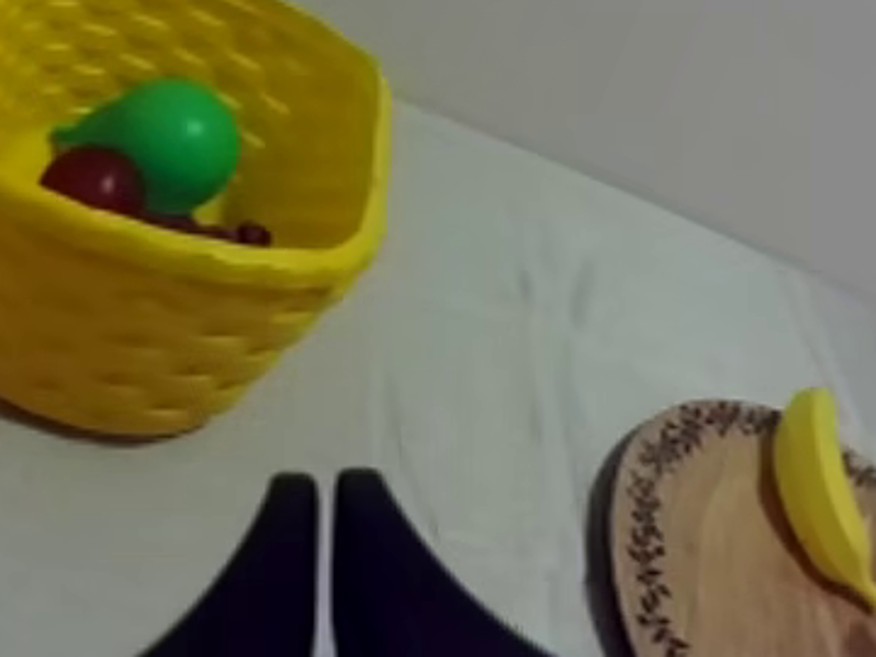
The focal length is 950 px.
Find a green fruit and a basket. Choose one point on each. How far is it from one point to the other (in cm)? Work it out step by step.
Green fruit: pixel (171, 125), depth: about 42.1 cm
Basket: pixel (113, 319), depth: about 29.2 cm
Offset across the image: about 8.1 cm
Depth offset = 42.1 - 29.2 = 12.9 cm
Distance = sqrt(offset across the image^2 + depth offset^2) = sqrt(8.1^2 + 12.9^2) = 15.2 cm
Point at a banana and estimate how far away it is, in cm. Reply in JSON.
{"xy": [811, 480], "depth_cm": 42.1}
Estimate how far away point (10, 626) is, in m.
0.273
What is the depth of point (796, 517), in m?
0.420
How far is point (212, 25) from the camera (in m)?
0.447
